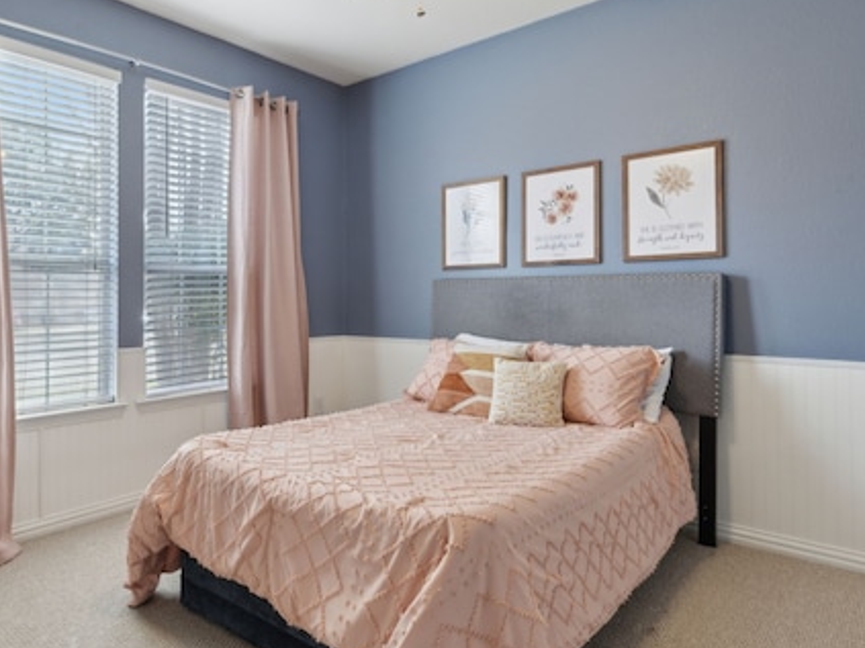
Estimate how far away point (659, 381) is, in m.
2.76
